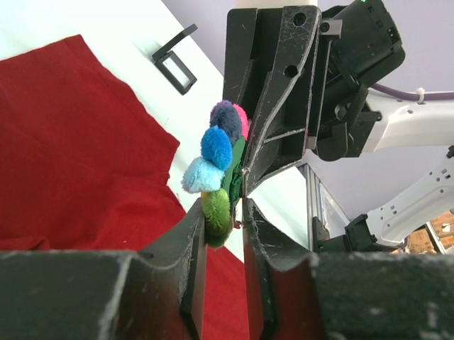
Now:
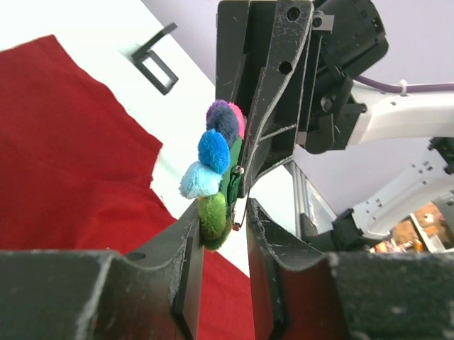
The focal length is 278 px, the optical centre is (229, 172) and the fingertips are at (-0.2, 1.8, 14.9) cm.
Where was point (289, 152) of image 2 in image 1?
[298, 156]
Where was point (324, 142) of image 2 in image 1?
[338, 150]
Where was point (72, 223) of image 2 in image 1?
[93, 216]
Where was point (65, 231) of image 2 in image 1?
[86, 223]
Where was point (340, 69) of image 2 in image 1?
[355, 78]
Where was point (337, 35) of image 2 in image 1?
[351, 44]
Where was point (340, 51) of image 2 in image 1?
[355, 60]
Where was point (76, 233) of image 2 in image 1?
[97, 226]
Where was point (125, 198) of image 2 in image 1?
[143, 194]
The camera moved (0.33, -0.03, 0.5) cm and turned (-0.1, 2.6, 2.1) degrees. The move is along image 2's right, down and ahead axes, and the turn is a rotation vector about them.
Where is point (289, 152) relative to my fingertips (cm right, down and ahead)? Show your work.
Same point in image 1: (298, 156)
Lens distortion: small
Corrected for the turn = (298, 156) rotated by (0.1, -2.6, -2.1) degrees = (284, 153)
Shift in x = 284 - 289 = -5 px, too small to triangulate
Depth ≈ 20.0 cm
Right of the camera = (x - centre x) · depth / focal length = (289 - 229) · 20.0 / 278 = 4.3 cm
Down from the camera = (y - centre y) · depth / focal length = (152 - 172) · 20.0 / 278 = -1.4 cm
From the fingertips = (right, down, depth) - fingertips = (4.3, -1.4, 20.0) - (-0.2, 1.8, 14.9) = (4.5, -3.2, 5.1) cm
If I closed now, would that point be between the fingertips? no
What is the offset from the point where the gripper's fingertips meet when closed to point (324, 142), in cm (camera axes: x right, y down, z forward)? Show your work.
Same point in image 1: (338, 150)
Lens distortion: small
Corrected for the turn = (338, 150) rotated by (0.1, -2.6, -2.1) degrees = (323, 146)
Shift in y = 146 - 142 = 4 px, too small to triangulate
Depth ≈ 29.6 cm
Right of the camera = (x - centre x) · depth / focal length = (324 - 229) · 29.6 / 278 = 10.1 cm
Down from the camera = (y - centre y) · depth / focal length = (142 - 172) · 29.6 / 278 = -3.2 cm
From the fingertips = (right, down, depth) - fingertips = (10.1, -3.2, 29.6) - (-0.2, 1.8, 14.9) = (10.3, -5.0, 14.7) cm
If I closed now, would that point be between the fingertips? no
